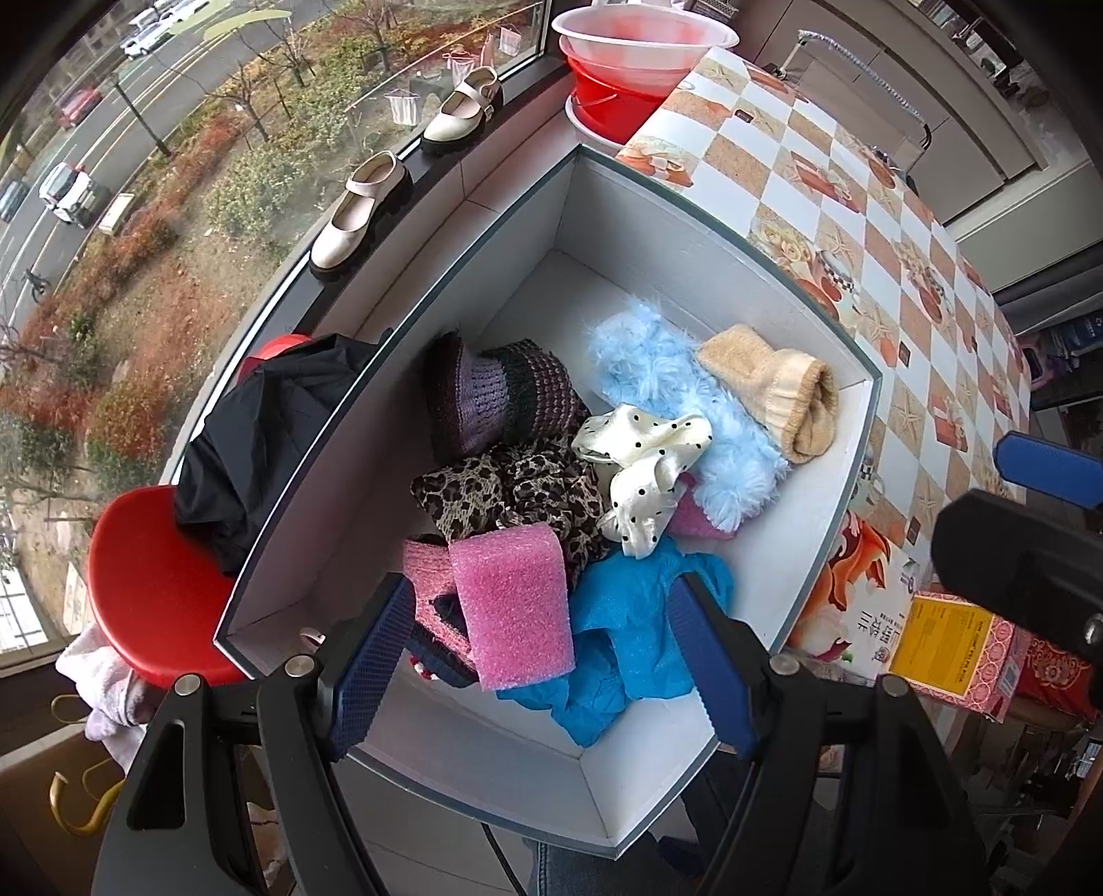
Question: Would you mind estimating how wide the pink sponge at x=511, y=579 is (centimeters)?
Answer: The pink sponge at x=511, y=579: about 4.1 cm.

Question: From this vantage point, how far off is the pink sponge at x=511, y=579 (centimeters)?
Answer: About 15.5 cm.

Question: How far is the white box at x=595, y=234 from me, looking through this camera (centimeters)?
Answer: Somewhere near 22.6 cm.

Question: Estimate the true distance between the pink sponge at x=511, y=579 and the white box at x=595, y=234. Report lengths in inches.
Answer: 7.9 in or so.

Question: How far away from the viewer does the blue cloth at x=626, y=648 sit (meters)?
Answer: 0.177 m from the camera.

